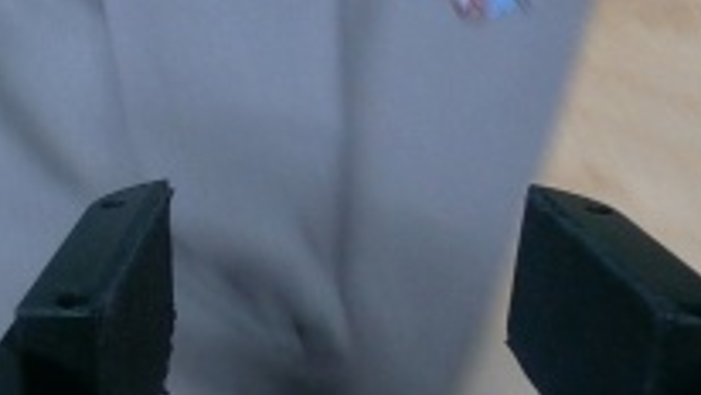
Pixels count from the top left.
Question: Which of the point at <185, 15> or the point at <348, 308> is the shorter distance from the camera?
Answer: point at <348, 308>

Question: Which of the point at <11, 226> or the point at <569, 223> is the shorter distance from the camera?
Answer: point at <569, 223>

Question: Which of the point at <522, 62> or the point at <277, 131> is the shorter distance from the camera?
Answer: point at <277, 131>

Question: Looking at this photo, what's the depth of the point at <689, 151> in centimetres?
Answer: 17.9

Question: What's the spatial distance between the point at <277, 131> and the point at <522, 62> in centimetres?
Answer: 6.6

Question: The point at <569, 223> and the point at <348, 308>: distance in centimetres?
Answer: 5.8

